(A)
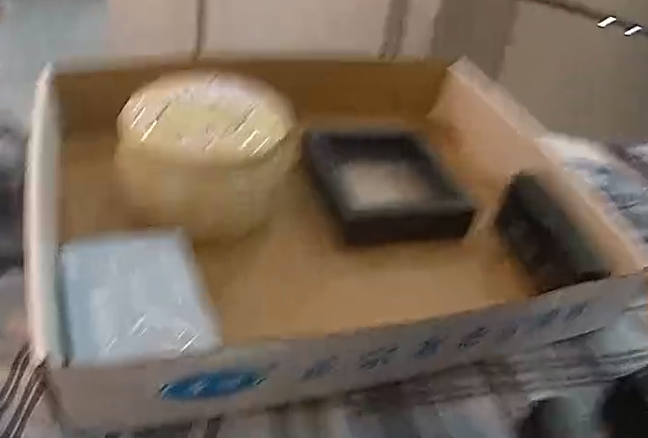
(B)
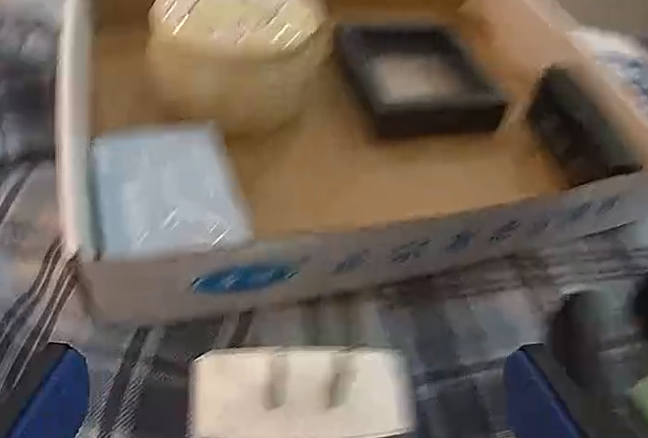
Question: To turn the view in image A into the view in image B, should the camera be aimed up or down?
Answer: down

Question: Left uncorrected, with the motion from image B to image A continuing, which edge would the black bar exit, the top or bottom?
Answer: bottom

